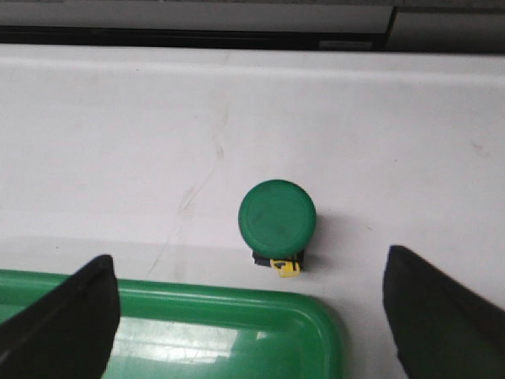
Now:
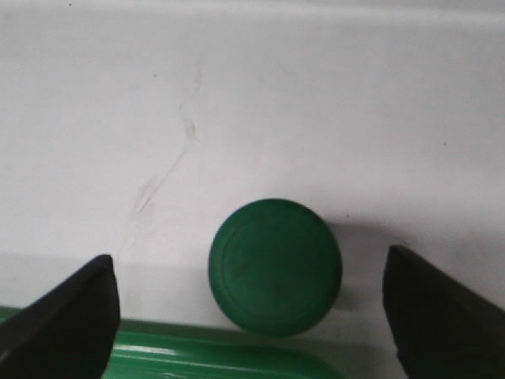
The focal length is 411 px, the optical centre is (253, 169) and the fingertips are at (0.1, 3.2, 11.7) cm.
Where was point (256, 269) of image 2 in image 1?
[265, 218]
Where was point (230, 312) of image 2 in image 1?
[250, 243]
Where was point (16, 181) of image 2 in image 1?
[97, 190]
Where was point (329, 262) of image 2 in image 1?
[309, 213]
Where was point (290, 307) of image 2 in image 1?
[286, 238]
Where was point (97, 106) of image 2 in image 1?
[154, 138]
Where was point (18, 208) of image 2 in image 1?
[98, 208]
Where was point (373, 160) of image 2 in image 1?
[345, 171]
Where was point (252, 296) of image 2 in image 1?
[264, 232]
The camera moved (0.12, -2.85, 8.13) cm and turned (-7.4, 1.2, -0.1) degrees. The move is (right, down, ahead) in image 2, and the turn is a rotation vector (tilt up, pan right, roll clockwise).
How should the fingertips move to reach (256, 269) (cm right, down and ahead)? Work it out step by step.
Same point in image 1: (265, 218)
Lens distortion: small
Corrected for the turn = (265, 218) rotated by (7.4, -1.2, 0.1) degrees = (256, 165)
Disparity in y = 165 − 269 = -104 px
Pixels from centre = 165 − 169 = -4 px
Depth = (focal length × move down − pixels from centre × move ahead) ÷ disparity = (411 × (-2.85) − (-4) × 8.13) ÷ (-104) = (-1171.35 − (-32.52)) ÷ (-104) = -1138.83 ÷ (-104) = 11.0 cm
Right of the camera = (x − centre x) × depth ÷ focal length = (256 − 253) × 11.0 ÷ 411 = 0.1 cm
Down from the camera = (y − centre y) × depth ÷ focal length = (269 − 169) × 11.0 ÷ 411 = 2.7 cm
From the fingertips = (right, down, depth) − fingertips = (0.1, 2.7, 11.0) − (0.1, 3.2, 11.7) = (0.0, -0.5, -0.7) cm
Is that point where the fingertips would close? yes
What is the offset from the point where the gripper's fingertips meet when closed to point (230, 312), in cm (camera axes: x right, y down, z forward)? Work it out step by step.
Same point in image 1: (250, 243)
Lens distortion: small
Corrected for the turn = (250, 243) rotated by (7.4, -1.2, 0.1) degrees = (241, 189)
Disparity in y = 189 − 312 = -123 px
Pixels from centre = 189 − 169 = 20 px
Depth = (focal length × move down − pixels from centre × move ahead) ÷ disparity = (411 × (-2.85) − 20 × 8.13) ÷ (-123) = (-1171.35 − 162.6) ÷ (-123) = -1333.95 ÷ (-123) = 10.8 cm
Right of the camera = (x − centre x) × depth ÷ focal length = (230 − 253) × 10.8 ÷ 411 = -0.6 cm
Down from the camera = (y − centre y) × depth ÷ focal length = (312 − 169) × 10.8 ÷ 411 = 3.8 cm
From the fingertips = (right, down, depth) − fingertips = (-0.6, 3.8, 10.8) − (0.1, 3.2, 11.7) = (-0.7, 0.6, -0.9) cm
Is that point where the fingertips would close? yes
